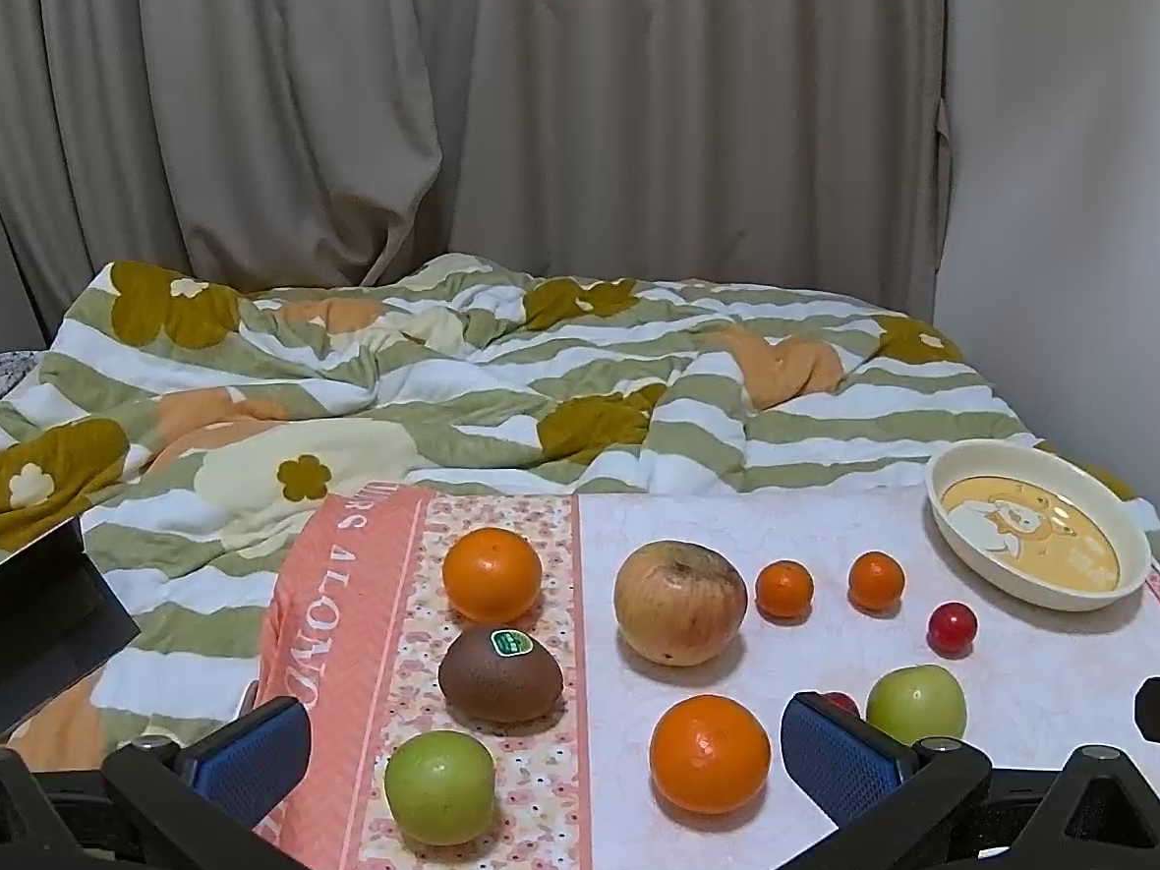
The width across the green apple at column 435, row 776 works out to 48 millimeters.
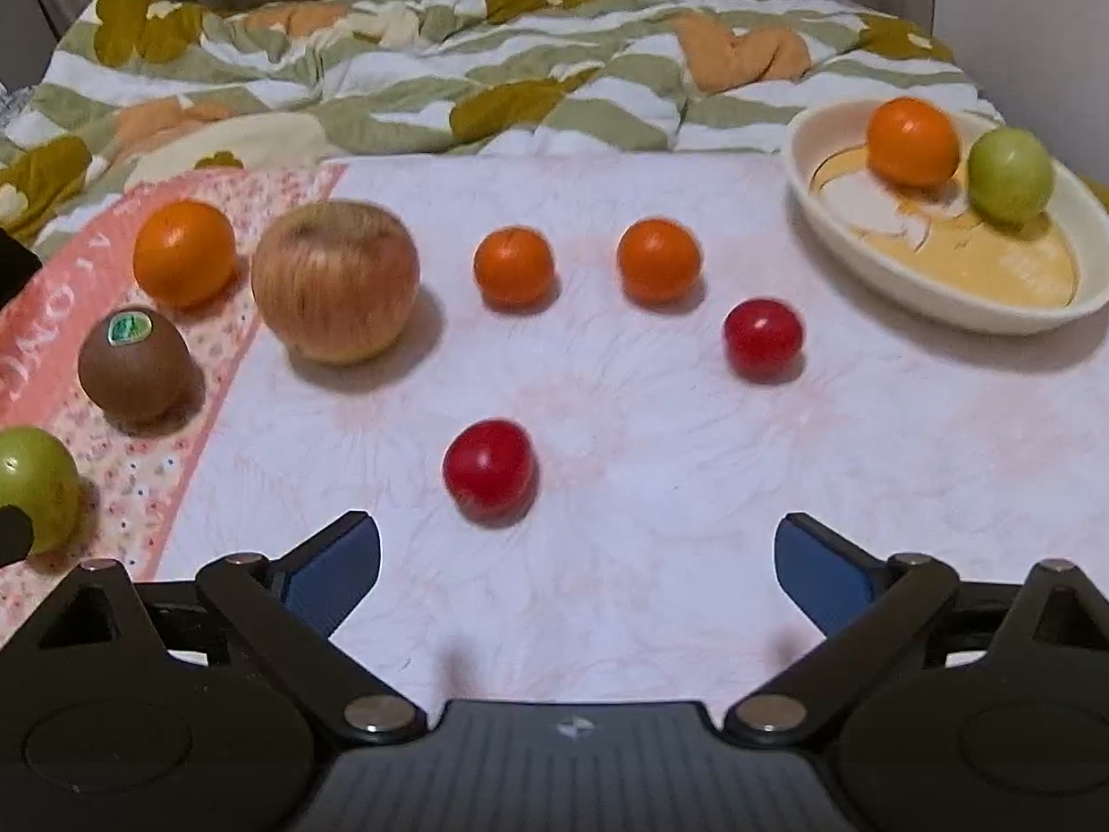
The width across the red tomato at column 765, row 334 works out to 31 millimeters.
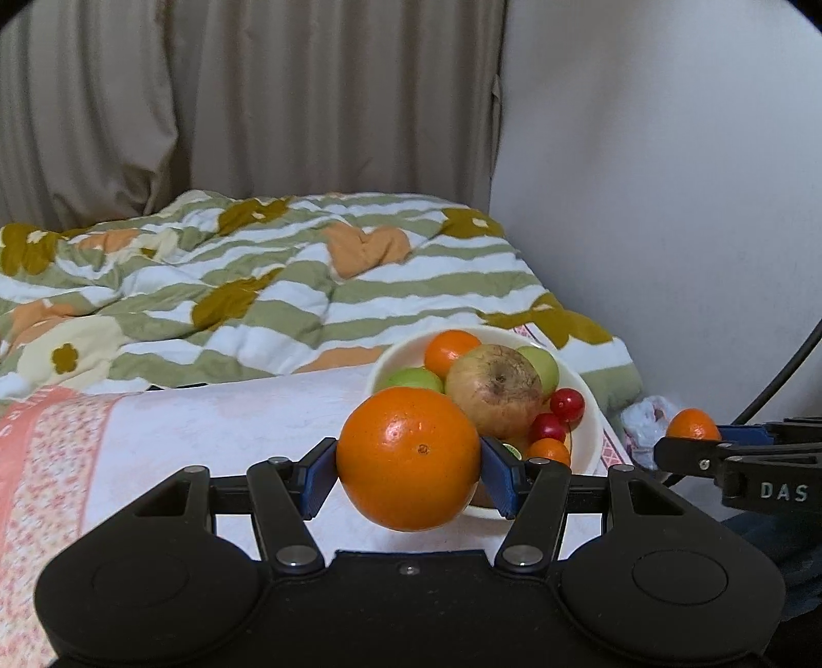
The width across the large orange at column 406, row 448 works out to 51 millimeters.
